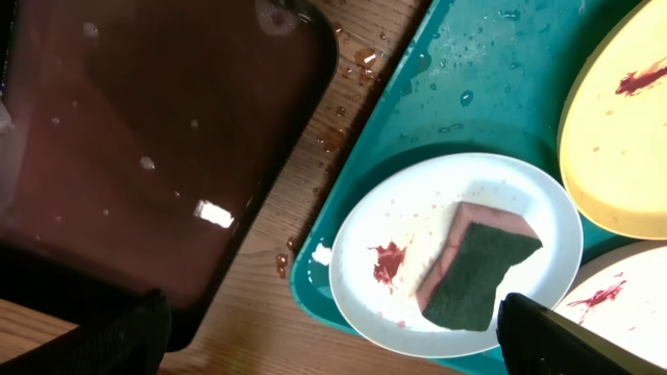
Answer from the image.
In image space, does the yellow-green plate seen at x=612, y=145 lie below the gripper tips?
no
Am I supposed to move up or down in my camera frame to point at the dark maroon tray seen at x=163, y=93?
up
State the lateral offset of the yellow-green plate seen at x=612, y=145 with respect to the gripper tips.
right 7.5 inches
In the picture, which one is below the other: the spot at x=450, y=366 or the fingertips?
the spot at x=450, y=366
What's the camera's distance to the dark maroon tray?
8.6 inches
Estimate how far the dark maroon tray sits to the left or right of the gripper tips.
left 4.4 inches
